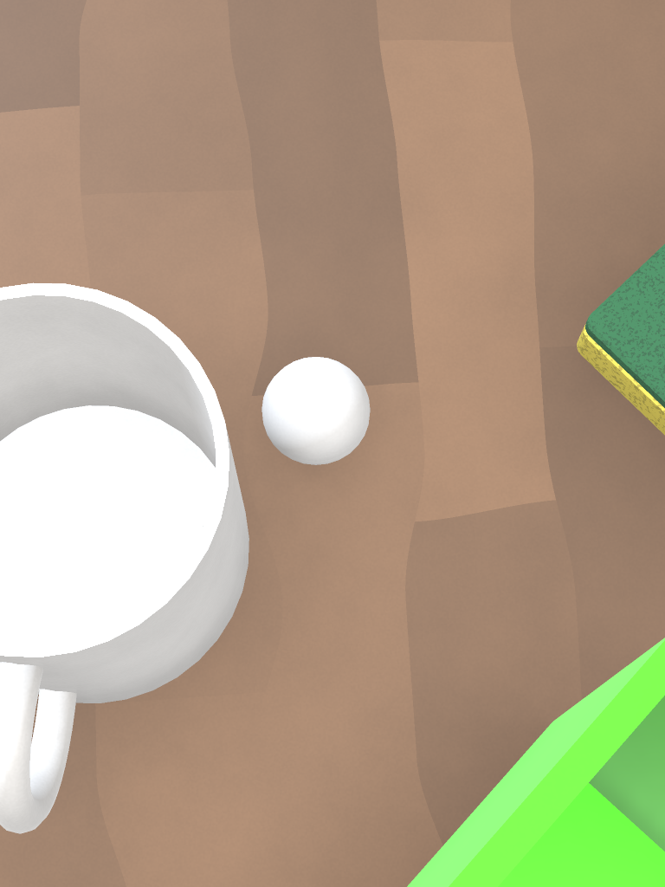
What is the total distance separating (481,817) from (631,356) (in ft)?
0.47

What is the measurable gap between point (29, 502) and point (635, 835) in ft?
0.62

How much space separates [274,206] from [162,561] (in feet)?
0.36

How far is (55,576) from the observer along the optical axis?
481 millimetres

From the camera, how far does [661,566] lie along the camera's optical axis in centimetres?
48.6

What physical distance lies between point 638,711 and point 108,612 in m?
0.21

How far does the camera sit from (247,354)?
501mm

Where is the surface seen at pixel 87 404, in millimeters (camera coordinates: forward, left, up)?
(491, 69, 11)

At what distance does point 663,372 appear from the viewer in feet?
1.56

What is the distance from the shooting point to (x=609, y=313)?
47.9 cm

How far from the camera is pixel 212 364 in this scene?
500mm

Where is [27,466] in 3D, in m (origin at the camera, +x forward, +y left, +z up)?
(0.488, 0.086, -0.006)

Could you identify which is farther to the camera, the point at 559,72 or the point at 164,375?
the point at 559,72

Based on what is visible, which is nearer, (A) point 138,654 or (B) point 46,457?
(A) point 138,654

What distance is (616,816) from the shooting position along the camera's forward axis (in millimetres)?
466

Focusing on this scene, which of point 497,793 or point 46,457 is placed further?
point 46,457

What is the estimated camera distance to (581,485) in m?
0.49
